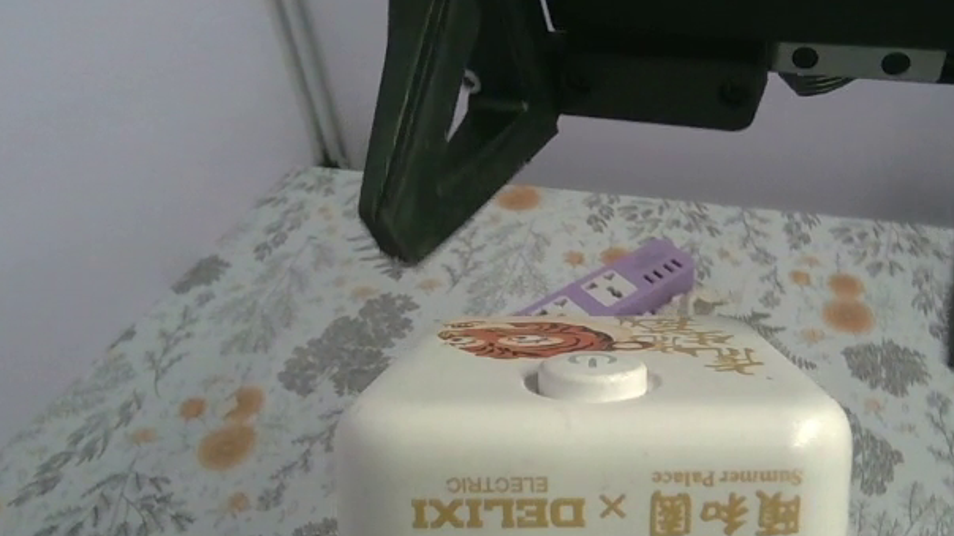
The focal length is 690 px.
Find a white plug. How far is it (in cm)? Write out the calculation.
Location: (592, 467)
Endpoints: (339, 520), (845, 520)
Apparent span = 845 − 339 = 506 px
True span ≈ 5.4 cm
Depth = focal length × true span ÷ apparent span = 690 × 5.4 ÷ 506 = 7.4 cm
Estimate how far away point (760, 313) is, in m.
0.565
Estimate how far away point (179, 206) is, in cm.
61.5
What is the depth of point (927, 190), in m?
0.683
